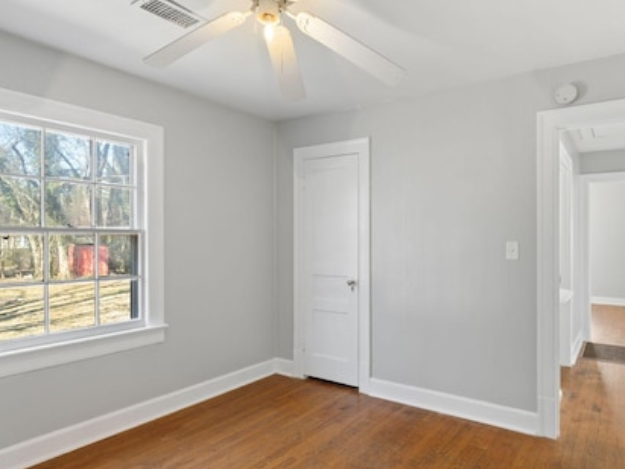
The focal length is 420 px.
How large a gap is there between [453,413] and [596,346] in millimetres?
2994

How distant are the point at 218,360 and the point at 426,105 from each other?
8.98 feet

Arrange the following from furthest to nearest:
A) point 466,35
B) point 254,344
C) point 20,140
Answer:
point 254,344, point 20,140, point 466,35

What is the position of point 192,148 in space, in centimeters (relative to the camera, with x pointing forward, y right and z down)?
(359, -94, -69)

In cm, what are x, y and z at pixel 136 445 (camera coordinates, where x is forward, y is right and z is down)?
(288, -112, 137)

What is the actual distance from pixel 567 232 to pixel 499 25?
2.91 meters

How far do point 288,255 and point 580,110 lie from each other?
2.74 meters

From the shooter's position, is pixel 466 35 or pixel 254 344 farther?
pixel 254 344

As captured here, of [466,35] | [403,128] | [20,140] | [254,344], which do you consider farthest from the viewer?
[254,344]

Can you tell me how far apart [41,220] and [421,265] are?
2.58 metres

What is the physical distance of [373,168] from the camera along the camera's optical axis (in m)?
3.59

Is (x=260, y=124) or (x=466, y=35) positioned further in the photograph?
(x=260, y=124)

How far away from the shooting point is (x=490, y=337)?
2.93 m

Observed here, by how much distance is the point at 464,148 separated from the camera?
3.08m

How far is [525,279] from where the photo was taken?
9.10 ft

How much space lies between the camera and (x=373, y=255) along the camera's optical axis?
360cm

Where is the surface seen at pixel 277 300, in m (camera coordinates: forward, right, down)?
(4.27, -0.32, 0.66)

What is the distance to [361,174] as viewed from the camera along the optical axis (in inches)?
144

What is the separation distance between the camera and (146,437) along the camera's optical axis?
2.98 m

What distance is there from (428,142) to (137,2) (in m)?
2.08

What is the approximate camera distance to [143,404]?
321 centimetres

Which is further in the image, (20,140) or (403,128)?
(403,128)

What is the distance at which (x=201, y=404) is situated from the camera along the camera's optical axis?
11.5ft
